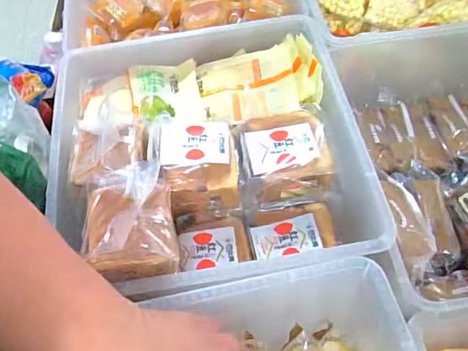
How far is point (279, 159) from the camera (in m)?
0.42
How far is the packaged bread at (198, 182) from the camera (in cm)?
45.3
